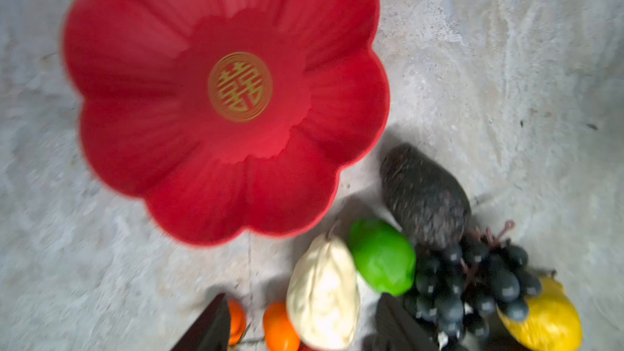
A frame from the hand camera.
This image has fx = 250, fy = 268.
> Which horizontal direction in the frame should the gripper slide to line up with the small wrinkled lemon at (550, 333)?
a: right
b: left
a: right
> gripper moves left: farther from the bowl at (224, 67)?
a: Yes
b: No
b: No
> With the small wrinkled lemon at (550, 333) as the reference, is the bowl at (224, 67) down or up on screen?
a: up
b: down
a: up
